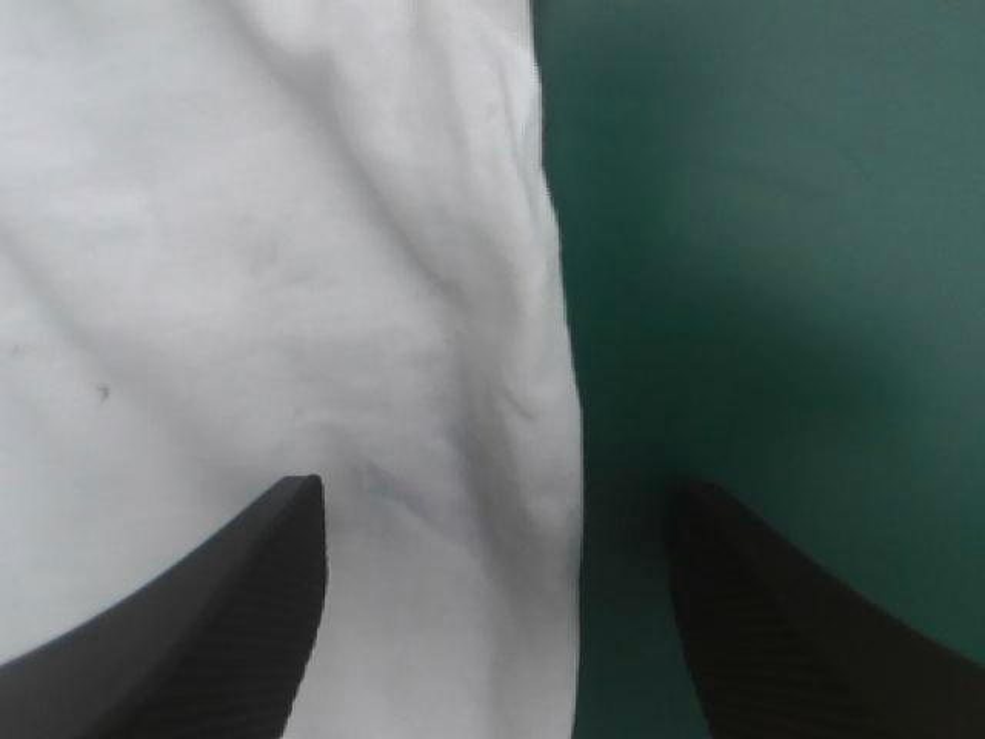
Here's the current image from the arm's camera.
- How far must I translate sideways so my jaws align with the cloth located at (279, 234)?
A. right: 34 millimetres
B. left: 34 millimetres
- B.
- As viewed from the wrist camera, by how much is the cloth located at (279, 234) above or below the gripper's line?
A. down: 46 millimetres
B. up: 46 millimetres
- B.
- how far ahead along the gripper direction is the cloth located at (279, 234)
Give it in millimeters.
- 11 millimetres
